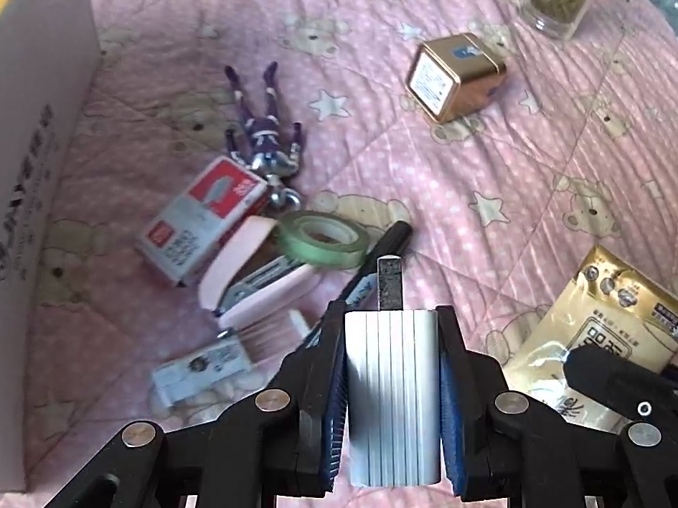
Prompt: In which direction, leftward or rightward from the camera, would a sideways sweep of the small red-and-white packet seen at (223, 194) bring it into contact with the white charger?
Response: Rightward.

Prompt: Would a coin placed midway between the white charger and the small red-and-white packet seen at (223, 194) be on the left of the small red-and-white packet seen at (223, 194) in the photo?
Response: No.

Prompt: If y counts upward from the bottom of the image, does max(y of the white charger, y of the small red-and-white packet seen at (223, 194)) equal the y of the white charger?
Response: No.

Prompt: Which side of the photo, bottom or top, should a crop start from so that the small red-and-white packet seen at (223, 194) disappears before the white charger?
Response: Top.

